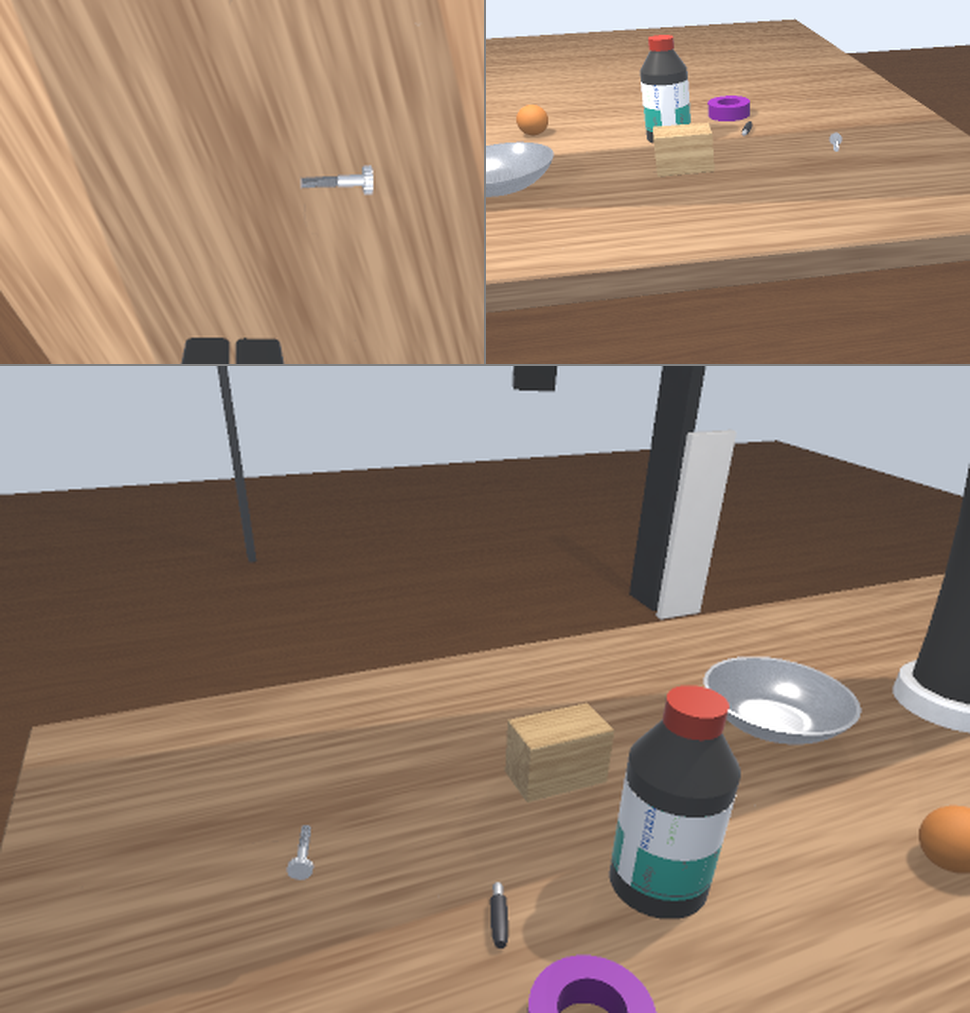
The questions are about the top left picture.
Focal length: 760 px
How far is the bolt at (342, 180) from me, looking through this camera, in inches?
approximately 15.1 inches
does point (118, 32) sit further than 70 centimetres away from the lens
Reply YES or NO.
NO
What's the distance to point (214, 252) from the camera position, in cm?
approximately 42.2 centimetres
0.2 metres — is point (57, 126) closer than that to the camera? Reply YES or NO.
NO
